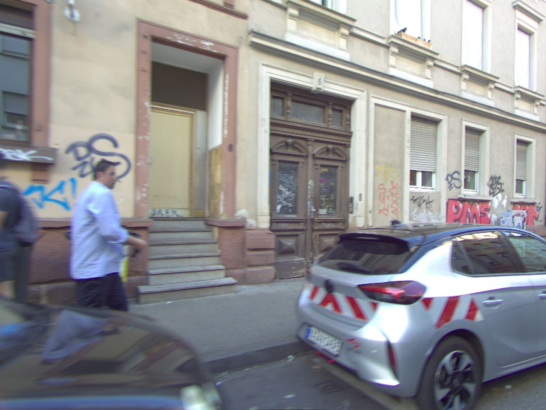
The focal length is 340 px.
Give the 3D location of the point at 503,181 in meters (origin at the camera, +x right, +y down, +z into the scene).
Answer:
(7.19, -0.69, 10.04)

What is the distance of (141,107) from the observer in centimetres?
522

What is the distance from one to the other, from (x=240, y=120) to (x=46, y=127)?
2797 mm

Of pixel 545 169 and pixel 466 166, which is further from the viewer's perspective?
pixel 545 169

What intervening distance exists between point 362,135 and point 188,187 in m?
3.77

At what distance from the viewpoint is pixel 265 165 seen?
20.6 ft

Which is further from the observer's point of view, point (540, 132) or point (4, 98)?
point (540, 132)

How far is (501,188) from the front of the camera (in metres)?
9.83

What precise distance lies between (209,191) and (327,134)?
2.71 meters

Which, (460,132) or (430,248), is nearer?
(430,248)

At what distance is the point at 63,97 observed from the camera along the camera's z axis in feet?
15.7

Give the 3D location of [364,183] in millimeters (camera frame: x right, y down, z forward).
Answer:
(2027, -444, 7279)

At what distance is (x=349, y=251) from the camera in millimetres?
3117

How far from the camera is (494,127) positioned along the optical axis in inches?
382

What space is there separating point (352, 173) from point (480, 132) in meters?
5.10

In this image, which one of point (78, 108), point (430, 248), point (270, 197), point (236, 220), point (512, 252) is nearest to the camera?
point (430, 248)

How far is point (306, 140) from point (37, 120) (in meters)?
4.38

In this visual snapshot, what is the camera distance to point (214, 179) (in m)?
6.67

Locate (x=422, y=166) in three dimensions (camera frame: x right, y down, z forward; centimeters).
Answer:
(389, -95, 847)

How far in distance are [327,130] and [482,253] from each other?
14.7 feet

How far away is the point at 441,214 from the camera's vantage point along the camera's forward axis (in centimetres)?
849

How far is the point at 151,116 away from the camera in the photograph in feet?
20.5

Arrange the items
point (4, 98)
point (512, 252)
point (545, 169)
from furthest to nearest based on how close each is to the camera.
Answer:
point (545, 169) > point (4, 98) > point (512, 252)
